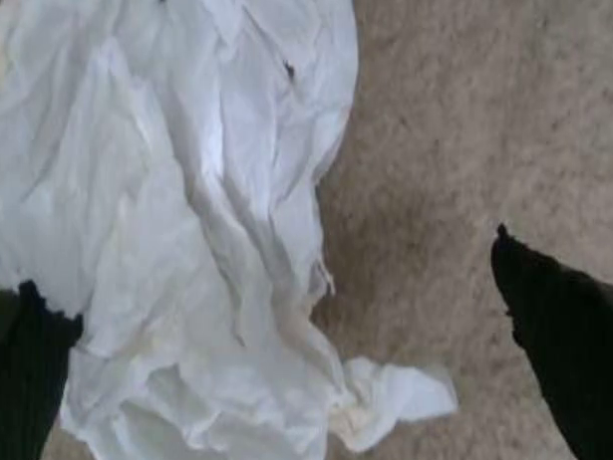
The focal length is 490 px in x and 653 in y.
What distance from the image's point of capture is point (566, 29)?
128 millimetres

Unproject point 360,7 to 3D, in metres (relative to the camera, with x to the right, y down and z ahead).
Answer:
(0.012, -0.039, 0.118)

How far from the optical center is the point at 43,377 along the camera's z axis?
0.312ft

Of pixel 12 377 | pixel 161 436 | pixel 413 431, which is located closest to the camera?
pixel 12 377

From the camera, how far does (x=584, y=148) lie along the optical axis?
0.439 feet

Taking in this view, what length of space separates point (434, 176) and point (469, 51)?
0.024 m

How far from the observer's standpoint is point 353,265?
129mm

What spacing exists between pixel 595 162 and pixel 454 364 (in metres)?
0.054

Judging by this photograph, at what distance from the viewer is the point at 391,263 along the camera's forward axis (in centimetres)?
13.0

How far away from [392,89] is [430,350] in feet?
0.179

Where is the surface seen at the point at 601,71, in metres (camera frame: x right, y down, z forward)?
(0.074, -0.030, 0.131)

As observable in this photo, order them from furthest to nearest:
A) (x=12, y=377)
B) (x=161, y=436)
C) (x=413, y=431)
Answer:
(x=413, y=431), (x=161, y=436), (x=12, y=377)

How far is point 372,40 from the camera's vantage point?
120mm

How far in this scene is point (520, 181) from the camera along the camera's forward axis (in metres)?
0.132

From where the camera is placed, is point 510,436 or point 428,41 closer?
point 428,41

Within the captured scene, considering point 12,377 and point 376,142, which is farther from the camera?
point 376,142

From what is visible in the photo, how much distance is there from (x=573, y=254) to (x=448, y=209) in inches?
1.49

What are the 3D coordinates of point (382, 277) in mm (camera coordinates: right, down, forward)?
(20, 9, 131)

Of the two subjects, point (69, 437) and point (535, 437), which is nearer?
point (69, 437)

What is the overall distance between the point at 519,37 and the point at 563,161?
0.028 meters

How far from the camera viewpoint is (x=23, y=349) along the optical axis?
87 mm

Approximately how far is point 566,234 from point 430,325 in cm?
4.1

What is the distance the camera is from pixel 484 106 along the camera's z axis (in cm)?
12.7
